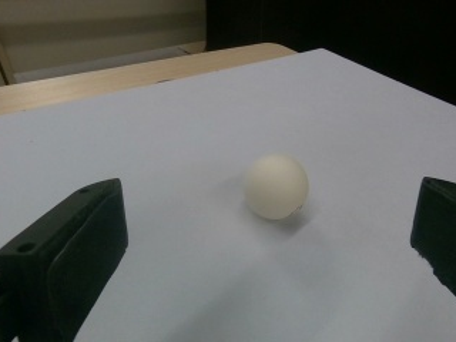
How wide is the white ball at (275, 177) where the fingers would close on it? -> 3.7 centimetres
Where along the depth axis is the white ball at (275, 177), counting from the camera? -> 17.3 centimetres
